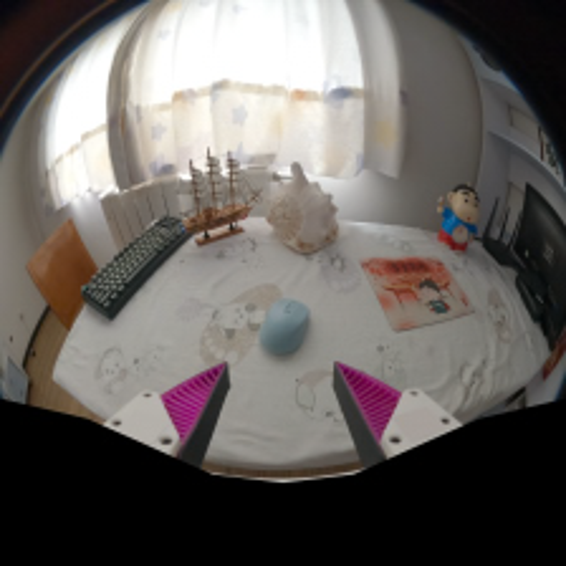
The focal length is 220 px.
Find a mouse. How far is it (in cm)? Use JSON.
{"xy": [284, 329], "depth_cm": 30.5}
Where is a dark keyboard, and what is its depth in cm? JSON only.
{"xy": [112, 286], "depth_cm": 34.5}
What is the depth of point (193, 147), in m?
0.630
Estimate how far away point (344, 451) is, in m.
0.204
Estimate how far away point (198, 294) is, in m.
0.397
